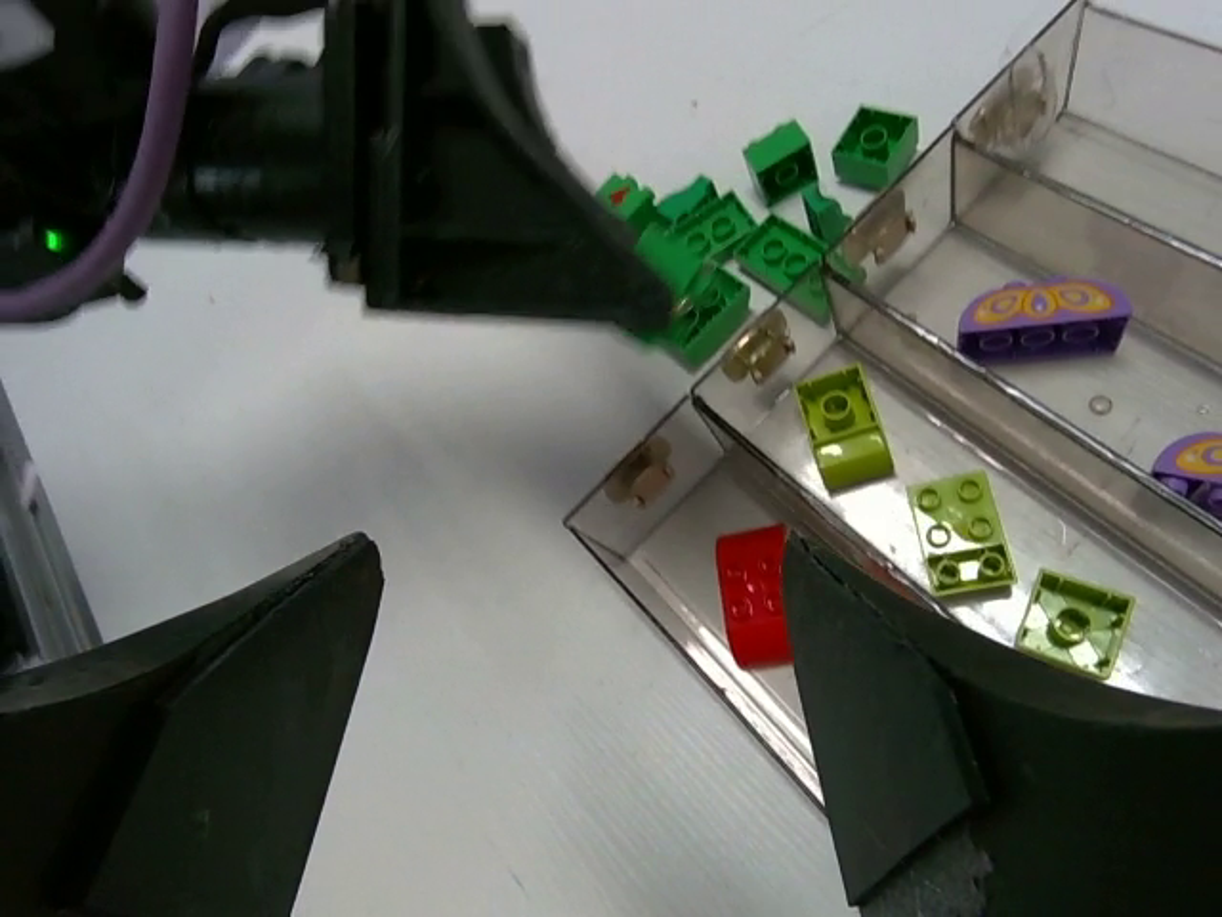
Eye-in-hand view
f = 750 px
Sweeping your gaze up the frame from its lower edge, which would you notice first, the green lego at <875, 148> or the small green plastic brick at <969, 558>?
the small green plastic brick

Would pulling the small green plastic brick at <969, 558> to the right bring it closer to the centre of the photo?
no

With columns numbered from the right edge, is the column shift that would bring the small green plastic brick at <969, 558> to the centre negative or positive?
positive

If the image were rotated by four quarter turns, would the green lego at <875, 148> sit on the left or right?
right

